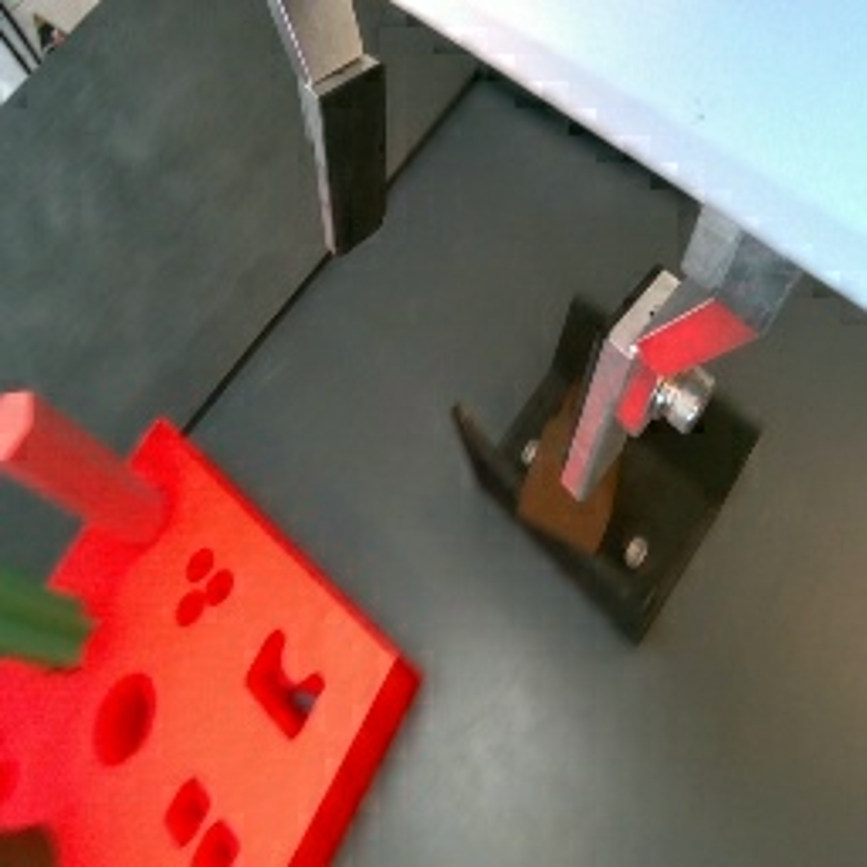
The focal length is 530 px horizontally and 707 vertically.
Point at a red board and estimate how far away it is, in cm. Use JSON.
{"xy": [228, 706], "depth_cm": 28.8}
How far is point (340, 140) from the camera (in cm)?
13.2
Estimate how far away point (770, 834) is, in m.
0.24
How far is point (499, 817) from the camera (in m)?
0.28
